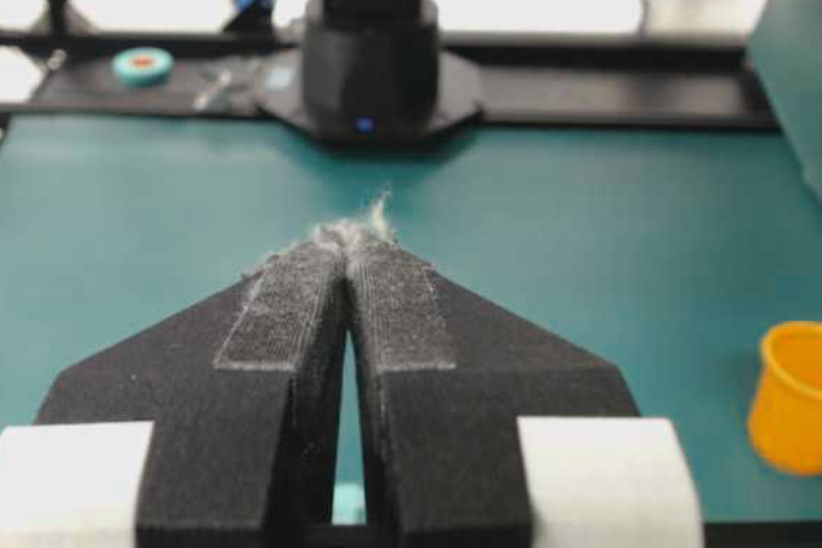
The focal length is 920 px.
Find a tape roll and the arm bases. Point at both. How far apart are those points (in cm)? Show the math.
Tape roll: at (139, 66), depth: about 87.9 cm
Arm bases: at (371, 50), depth: about 75.0 cm
Difference across the image: about 21.9 cm
Depth difference = 87.9 - 75.0 = 12.9 cm
Distance = sqrt(difference across the image^2 + depth difference^2) = sqrt(21.9^2 + 12.9^2) = 25.4 cm
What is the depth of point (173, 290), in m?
0.606
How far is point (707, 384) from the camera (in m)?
0.549
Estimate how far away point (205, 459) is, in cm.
7.8
